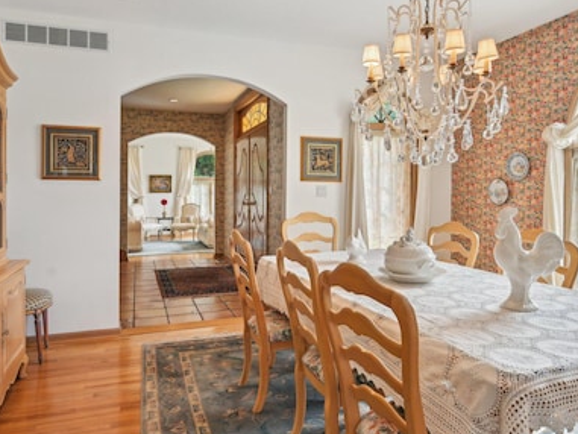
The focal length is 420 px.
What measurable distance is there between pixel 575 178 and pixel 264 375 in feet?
9.80

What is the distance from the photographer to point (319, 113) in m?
4.34

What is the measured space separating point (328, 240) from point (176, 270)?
4046 mm

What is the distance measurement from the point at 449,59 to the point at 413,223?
2736mm

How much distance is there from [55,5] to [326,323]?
3.44 meters

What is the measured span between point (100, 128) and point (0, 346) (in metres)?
1.96

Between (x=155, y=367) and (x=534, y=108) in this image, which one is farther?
(x=534, y=108)

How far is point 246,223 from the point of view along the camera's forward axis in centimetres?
656

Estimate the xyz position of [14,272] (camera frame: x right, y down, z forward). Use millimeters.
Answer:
(-1680, 333, 2647)

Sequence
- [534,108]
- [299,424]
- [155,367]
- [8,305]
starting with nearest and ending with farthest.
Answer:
[299,424]
[8,305]
[155,367]
[534,108]

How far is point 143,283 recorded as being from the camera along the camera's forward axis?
236 inches

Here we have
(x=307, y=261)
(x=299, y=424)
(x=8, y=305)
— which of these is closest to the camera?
(x=307, y=261)

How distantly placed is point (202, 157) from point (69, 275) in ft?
30.7

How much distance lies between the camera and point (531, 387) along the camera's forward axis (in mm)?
1107

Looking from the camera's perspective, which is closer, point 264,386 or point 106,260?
point 264,386

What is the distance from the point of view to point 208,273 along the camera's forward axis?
6515mm

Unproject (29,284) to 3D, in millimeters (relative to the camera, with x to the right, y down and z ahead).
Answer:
(-2166, 556, 3614)

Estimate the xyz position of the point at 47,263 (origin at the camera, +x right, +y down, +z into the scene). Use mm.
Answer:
(-2035, 382, 3638)

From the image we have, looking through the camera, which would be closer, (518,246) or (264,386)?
(518,246)

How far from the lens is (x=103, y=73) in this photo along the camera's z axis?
3.68 metres

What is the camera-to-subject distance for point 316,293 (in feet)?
5.10

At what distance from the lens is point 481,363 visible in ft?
3.86

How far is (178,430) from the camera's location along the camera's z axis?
2.31 m
